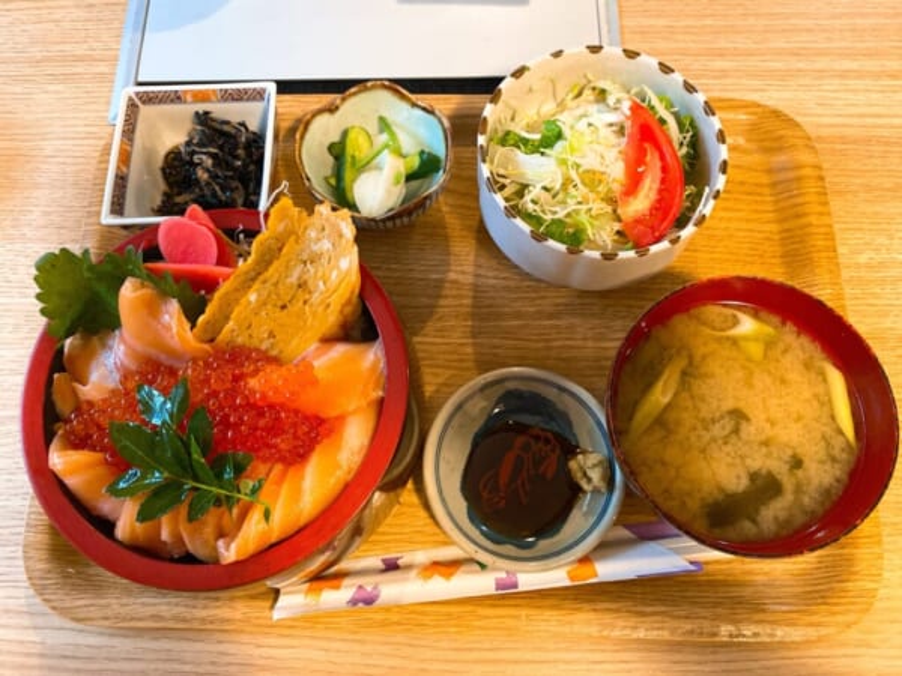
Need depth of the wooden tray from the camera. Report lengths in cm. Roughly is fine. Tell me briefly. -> Depth: 48cm.
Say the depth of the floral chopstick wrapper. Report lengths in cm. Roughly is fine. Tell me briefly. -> Approximately 44cm.
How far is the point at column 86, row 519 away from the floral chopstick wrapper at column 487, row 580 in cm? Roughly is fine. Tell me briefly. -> It's about 16cm.
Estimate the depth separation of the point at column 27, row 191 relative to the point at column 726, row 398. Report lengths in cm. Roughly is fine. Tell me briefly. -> 9cm, approximately.
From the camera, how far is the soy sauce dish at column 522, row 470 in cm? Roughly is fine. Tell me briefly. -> 45cm from the camera.
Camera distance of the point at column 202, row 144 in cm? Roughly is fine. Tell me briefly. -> The point at column 202, row 144 sits about 50cm away.
